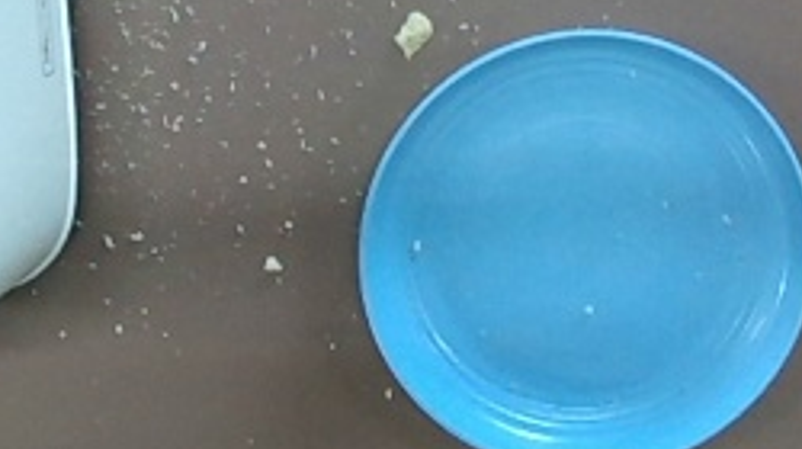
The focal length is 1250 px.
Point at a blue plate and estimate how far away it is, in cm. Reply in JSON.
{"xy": [591, 216], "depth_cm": 55.2}
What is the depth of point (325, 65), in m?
0.547
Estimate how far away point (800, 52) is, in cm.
54.9
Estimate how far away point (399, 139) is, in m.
0.526
